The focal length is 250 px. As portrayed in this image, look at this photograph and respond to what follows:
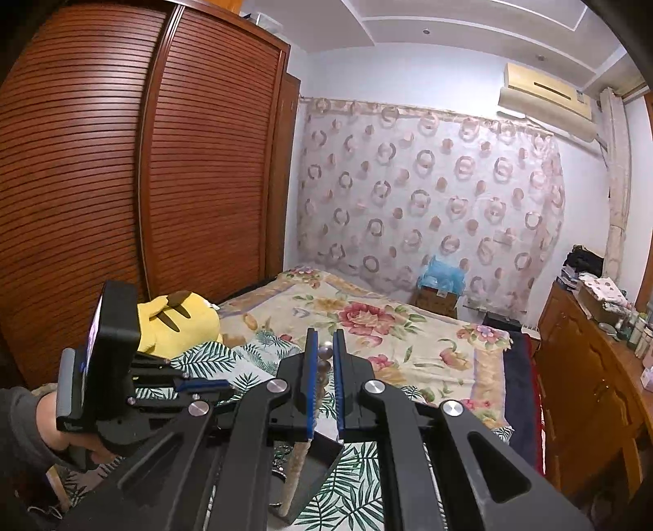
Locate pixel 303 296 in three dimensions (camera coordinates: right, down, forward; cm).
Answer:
(-11.5, 10.9, 131.1)

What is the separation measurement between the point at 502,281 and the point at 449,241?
1.823 feet

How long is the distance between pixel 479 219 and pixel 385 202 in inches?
31.05

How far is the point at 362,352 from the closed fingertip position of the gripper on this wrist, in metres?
0.91

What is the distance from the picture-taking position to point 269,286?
53.12 inches

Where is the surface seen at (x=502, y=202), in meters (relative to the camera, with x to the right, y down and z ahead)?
(1.351, -0.558, 1.513)

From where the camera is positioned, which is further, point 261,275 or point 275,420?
point 261,275

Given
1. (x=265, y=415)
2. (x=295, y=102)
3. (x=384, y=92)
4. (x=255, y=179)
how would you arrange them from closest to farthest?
(x=265, y=415), (x=255, y=179), (x=384, y=92), (x=295, y=102)

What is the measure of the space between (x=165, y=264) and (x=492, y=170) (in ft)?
7.07

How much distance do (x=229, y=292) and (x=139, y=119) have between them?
954 mm

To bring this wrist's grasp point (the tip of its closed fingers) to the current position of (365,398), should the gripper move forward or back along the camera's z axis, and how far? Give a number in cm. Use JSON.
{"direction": "back", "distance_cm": 5.7}

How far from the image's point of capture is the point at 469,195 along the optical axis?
1.64 meters

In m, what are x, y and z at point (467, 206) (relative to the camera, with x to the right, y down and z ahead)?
(1.106, -0.541, 1.672)

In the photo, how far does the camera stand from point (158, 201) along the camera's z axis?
0.76m

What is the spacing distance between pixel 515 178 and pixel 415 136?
86.2 cm

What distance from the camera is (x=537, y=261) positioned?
1.45m

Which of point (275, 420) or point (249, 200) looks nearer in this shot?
point (275, 420)

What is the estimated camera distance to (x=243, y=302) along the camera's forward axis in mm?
1122

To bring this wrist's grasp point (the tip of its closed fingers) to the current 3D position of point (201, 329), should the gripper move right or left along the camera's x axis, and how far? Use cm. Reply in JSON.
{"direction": "left", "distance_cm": 40.1}

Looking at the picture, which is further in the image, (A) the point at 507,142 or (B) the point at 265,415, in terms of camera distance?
(A) the point at 507,142

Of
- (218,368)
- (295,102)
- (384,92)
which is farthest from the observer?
(295,102)

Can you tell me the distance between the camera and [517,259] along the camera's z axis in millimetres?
1537

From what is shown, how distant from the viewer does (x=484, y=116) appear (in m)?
1.37

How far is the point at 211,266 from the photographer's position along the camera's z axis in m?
1.10

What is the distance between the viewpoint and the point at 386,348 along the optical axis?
3.359 feet

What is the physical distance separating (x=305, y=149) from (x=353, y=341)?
1833 millimetres

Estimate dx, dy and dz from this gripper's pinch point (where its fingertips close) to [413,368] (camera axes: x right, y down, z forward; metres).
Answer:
(0.345, 0.329, 0.772)
